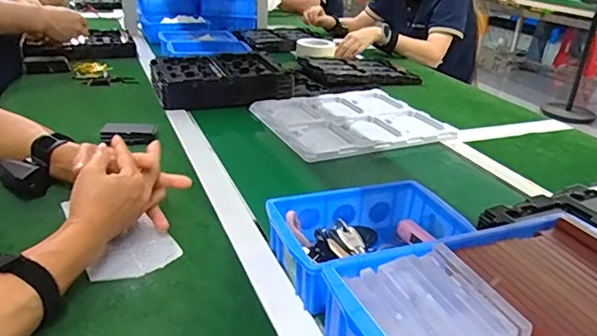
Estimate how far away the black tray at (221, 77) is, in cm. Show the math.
Opposite edges: (151, 85), (292, 77)
Actual size ~ 30.8 cm
Size in pixels = sqrt((292 - 151)**2 + (85 - 77)**2) = 141 px
Focal length ~ 490 px
Depth = focal length * actual size / size in pixels = 490 * 30.8 / 141 = 107.0 cm
